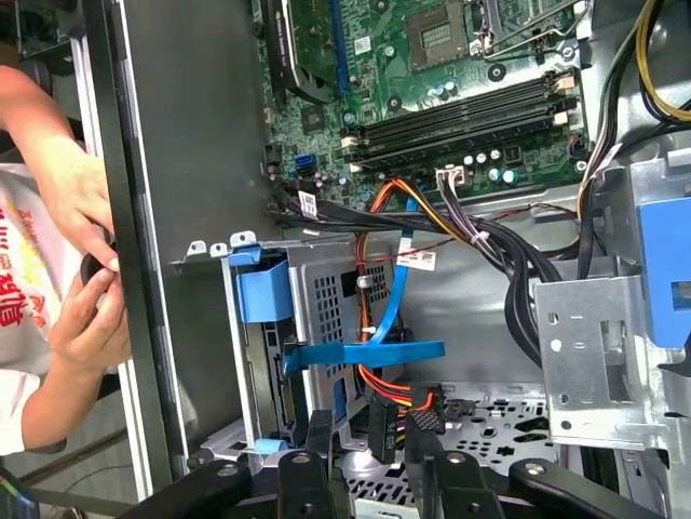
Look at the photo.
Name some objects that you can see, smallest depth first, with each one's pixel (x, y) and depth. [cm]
- blue plastic latch: [665, 229], 13.0 cm
- blue plastic latch: [375, 355], 17.6 cm
- blue plastic latch: [246, 255], 21.6 cm
- blue plastic latch: [263, 296], 22.1 cm
- black memory slot: [460, 142], 28.1 cm
- green motherboard: [381, 61], 32.7 cm

